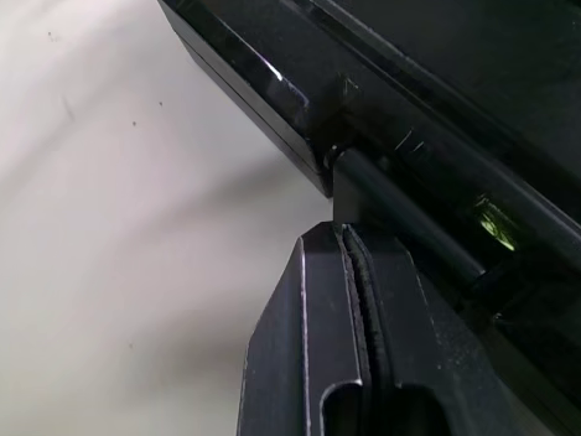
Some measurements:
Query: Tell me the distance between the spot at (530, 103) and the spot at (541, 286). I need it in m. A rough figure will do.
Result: 0.03m.
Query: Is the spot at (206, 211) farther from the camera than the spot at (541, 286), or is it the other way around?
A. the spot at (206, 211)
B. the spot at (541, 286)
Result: A.
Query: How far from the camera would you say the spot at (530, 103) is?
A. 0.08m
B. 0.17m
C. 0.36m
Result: A.
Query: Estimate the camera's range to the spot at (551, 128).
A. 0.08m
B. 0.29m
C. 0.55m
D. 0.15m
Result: A.
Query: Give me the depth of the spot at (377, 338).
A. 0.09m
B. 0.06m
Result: B.
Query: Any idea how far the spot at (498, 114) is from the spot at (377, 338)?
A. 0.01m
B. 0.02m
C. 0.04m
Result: C.
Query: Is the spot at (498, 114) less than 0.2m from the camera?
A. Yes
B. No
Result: A.
